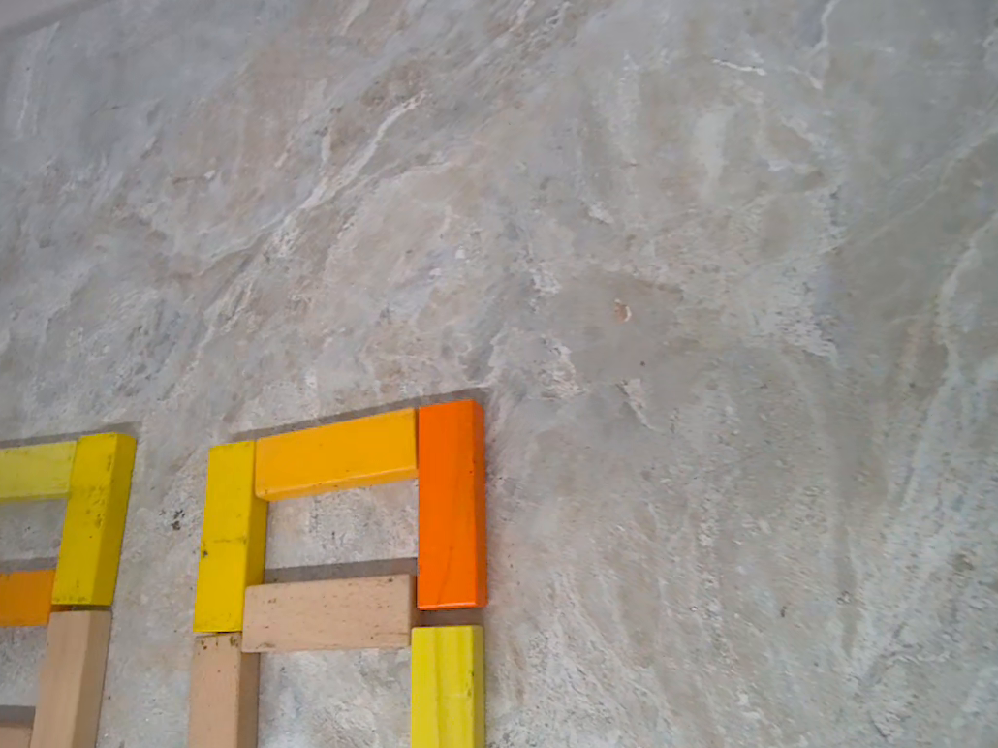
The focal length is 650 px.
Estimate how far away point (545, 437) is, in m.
0.310
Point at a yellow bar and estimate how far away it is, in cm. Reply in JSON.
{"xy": [230, 570], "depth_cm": 33.1}
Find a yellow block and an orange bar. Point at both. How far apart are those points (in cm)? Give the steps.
Yellow block: at (450, 646), depth ≈ 28.5 cm
Orange bar: at (450, 428), depth ≈ 31.1 cm
Difference across the image ≈ 8.9 cm
Depth difference = 31.1 - 28.5 = 2.6 cm
Total distance = sqrt(difference across the image^2 + depth difference^2) = sqrt(8.9^2 + 2.6^2) = 9.3 cm
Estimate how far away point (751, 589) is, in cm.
26.5
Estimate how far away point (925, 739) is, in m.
0.235
